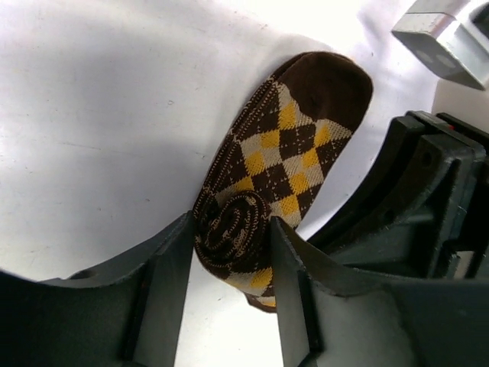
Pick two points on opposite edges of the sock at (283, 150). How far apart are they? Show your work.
Actual size ≈ 13.2 cm
Endpoints: (223, 280), (328, 53)
Size in pixels = sqrt((328 - 223)^2 + (280 - 53)^2) = 250 px
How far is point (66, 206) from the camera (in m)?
0.126
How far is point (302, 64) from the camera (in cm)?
15.6
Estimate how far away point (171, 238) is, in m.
0.107
